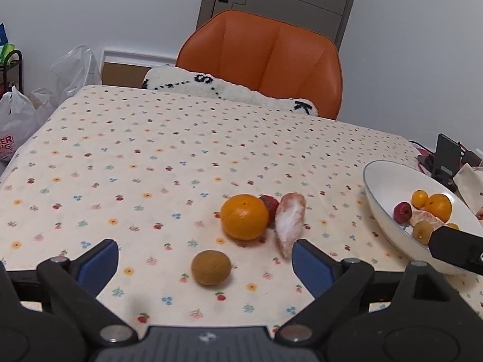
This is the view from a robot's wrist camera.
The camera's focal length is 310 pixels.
Imagine showing someone this image flipped left-to-right; which object would they see farther left, the brown round fruit at column 210, row 267 or the peeled citrus segment at column 289, row 223?
the peeled citrus segment
Should a gripper that must stay clear of the brown round fruit at column 210, row 267 avoid moving right from the peeled citrus segment at column 289, row 223, as seen by the camera?
no
Scanning this photo from top to bottom, which do you reach first, the small red fruit at column 269, row 204 or the brown round fruit at column 210, row 267?
the small red fruit
